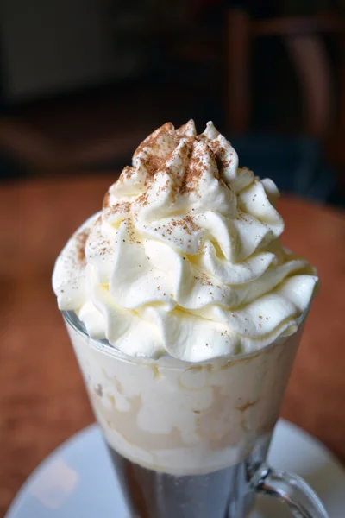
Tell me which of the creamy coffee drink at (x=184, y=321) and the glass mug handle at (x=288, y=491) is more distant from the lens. That would be the glass mug handle.
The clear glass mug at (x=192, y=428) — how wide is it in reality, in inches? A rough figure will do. About 3 in, judging by the image.
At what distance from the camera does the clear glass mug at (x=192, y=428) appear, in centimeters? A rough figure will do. It's roughly 27 cm from the lens.
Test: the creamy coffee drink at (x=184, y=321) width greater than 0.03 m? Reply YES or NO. YES
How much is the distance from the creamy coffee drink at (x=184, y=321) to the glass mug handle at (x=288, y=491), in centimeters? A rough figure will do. Just about 9 cm.
